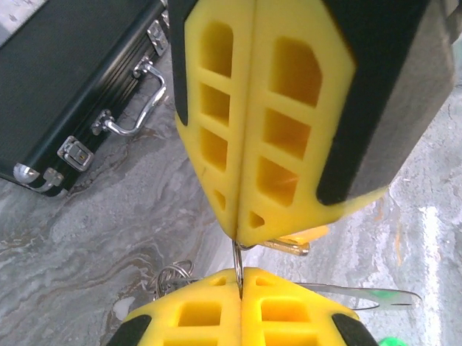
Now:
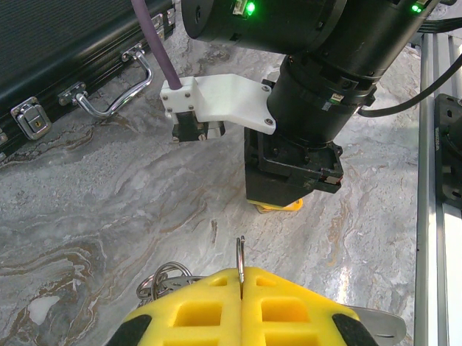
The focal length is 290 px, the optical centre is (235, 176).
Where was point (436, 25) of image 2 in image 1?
moved
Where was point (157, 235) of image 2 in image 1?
[201, 228]
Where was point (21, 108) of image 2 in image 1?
[64, 149]
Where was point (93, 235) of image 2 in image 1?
[149, 240]
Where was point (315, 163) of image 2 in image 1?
moved
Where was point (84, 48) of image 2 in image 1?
[99, 78]
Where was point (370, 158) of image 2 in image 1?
hidden
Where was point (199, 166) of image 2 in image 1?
hidden
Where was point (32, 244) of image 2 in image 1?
[103, 258]
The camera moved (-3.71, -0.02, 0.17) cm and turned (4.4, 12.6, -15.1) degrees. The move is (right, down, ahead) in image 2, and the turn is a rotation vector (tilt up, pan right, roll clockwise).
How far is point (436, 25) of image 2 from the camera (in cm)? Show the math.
Same point in image 1: it moved, so can't triangulate
Estimated depth ≈ 17.5 cm
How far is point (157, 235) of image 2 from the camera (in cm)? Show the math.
Same point in image 1: (201, 228)
Lens distortion: small
Corrected for the turn = (201, 228) rotated by (-4.4, -12.6, 15.1) degrees = (116, 235)
Parallax in x = 116 - 157 = -41 px
Pixels from centre = 116 - 235 = -119 px
Depth = (focal length × move right - pixels from centre × move ahead) / parallax = (290 × (-3.71) - (-119) × 0.17) / (-41) = (-1075.9 - (-20.23)) / (-41) = -1055.67 / (-41) = 25.7 cm
